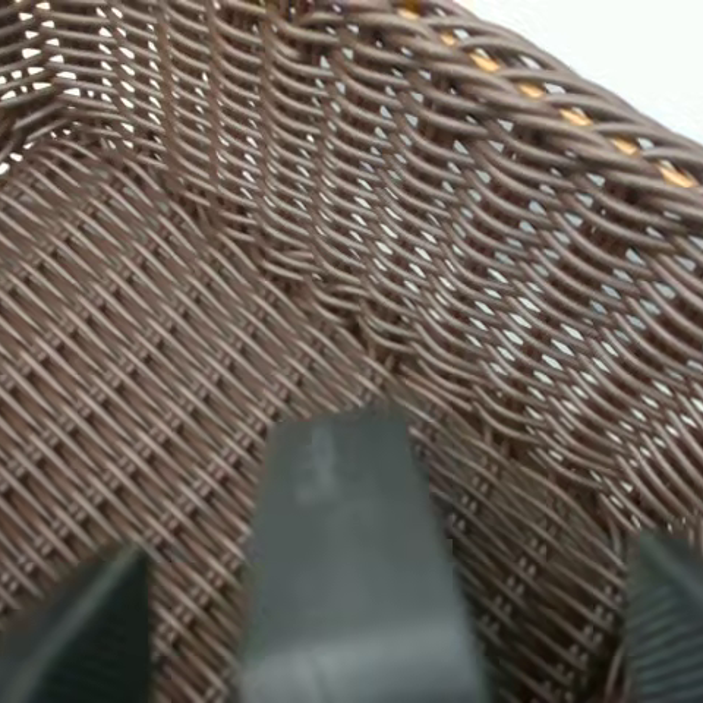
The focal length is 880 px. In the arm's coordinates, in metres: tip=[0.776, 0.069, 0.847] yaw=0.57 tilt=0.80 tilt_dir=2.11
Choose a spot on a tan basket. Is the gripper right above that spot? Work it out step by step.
Tan basket: pixel (188, 223)
Spot straight below the gripper: (361, 654)
Offset right in the picture ≈ -0.052 m
Offset up in the picture ≈ 0.123 m
Picture right, in the arm's axes = (cos(yaw), sin(yaw)) = (cos(0.57), sin(0.57)) = (0.842, 0.540)
Picture up, in the arm's axes = (-sin(yaw), cos(yaw)) = (-0.540, 0.842)
Move = offset right × picture right + offset up × picture up = -0.052 × (0.842, 0.540) + 0.123 × (-0.540, 0.842) = (-0.110, 0.075) m
Target = tip + move = (0.776, 0.069) + (-0.110, 0.075) = (0.666, 0.144) m
Distance to move = √((-0.110)² + 0.075²) = 0.133 m
Lined up (within 0.02 m)? 0.133 ≥ 0.02, so no
